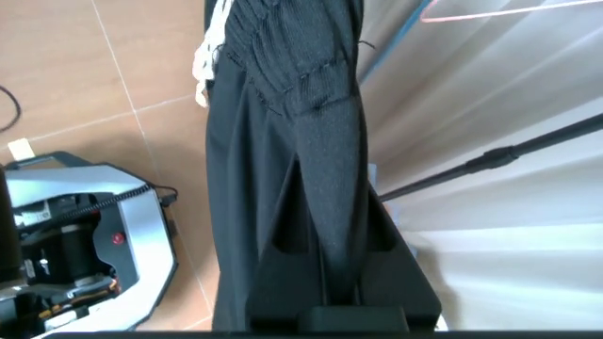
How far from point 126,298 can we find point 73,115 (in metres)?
0.73

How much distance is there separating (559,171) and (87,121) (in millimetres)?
1453

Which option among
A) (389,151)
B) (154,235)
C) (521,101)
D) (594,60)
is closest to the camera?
(594,60)

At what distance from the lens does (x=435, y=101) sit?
87.4cm

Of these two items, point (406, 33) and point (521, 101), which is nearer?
point (521, 101)

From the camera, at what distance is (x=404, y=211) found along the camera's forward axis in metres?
1.29

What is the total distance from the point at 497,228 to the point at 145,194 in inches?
39.86

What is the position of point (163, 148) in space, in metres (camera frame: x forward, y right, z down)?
(1.164, -0.516, -0.082)

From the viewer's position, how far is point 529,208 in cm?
75.4

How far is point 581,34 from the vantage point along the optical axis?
55.4 cm

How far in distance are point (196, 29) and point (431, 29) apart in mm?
978

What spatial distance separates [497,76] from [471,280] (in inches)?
26.31

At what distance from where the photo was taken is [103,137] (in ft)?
3.66

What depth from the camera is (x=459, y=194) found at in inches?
39.38

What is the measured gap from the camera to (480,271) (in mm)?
962

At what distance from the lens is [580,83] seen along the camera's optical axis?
56.7 cm

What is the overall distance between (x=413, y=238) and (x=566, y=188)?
0.63 meters

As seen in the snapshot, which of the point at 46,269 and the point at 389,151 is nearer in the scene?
the point at 46,269

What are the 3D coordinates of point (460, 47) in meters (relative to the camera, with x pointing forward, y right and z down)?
(0.769, 0.416, -0.313)

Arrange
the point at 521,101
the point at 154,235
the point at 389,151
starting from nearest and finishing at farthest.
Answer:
1. the point at 521,101
2. the point at 154,235
3. the point at 389,151

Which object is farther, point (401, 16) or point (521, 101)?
point (401, 16)

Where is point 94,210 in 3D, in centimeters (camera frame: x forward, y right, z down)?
(83.5, -56.3, 11.3)

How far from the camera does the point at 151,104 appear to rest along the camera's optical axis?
1.19 m
